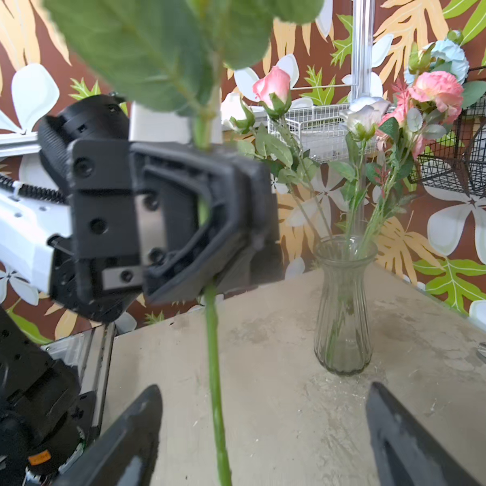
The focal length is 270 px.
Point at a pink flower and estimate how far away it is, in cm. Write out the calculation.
Position in the image: (435, 86)
Opposite edges: (419, 75), (461, 108)
Span in the image = √((461 - 419)² + (108 - 75)²) = 53 px
Physical span ≈ 6.6 cm
Distance from the camera = focal length × physical span / span in the image = 270 × 6.6 / 53 = 33.6 cm
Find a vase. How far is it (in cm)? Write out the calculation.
Position in the image: (341, 339)
Opposite edges: (345, 236), (345, 374)
Span in the image = 374 - 236 = 138 px
Physical span ≈ 22.6 cm
Distance from the camera = focal length × physical span / span in the image = 270 × 22.6 / 138 = 44.2 cm
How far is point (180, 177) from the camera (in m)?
0.094
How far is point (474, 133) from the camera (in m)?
0.503
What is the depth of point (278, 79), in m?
0.383
